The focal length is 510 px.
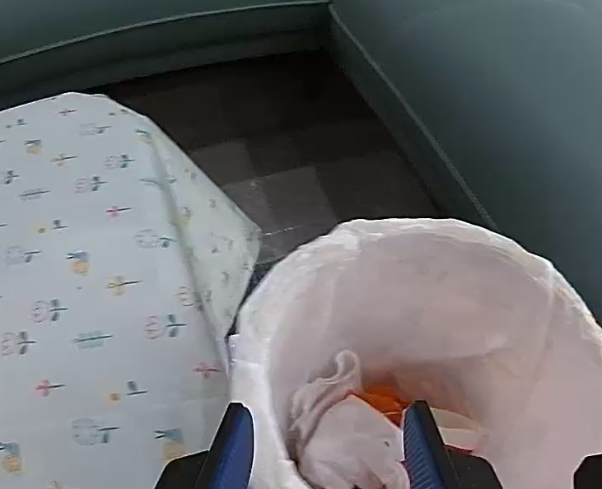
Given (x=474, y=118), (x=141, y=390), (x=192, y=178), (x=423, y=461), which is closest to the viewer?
(x=423, y=461)

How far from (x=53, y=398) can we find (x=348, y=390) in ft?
0.860

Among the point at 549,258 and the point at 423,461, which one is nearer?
the point at 423,461

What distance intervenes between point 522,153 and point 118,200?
0.443 meters

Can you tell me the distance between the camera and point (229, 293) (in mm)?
501

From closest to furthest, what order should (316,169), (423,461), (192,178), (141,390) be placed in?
(423,461)
(141,390)
(192,178)
(316,169)

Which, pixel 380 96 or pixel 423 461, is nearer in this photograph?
pixel 423 461

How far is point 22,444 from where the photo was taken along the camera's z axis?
0.236 metres

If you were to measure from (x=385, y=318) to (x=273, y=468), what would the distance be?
206 millimetres

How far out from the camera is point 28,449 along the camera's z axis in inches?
9.26

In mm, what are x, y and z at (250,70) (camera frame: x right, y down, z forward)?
(-124, -423, 1179)

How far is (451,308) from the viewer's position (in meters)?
0.380

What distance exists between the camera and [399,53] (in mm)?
701

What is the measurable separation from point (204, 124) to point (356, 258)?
0.819 meters

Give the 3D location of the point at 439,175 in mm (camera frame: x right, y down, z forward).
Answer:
(187, -95, 670)

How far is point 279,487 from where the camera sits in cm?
21.1

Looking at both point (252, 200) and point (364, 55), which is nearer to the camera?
point (364, 55)

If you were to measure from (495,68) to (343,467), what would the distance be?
51.9cm

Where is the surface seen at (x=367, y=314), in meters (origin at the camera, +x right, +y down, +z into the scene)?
(0.051, 0.054, 0.387)

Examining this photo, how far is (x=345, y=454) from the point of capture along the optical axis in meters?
0.390

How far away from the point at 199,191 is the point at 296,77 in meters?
0.787

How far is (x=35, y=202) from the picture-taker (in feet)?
1.109

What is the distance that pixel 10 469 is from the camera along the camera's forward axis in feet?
0.742
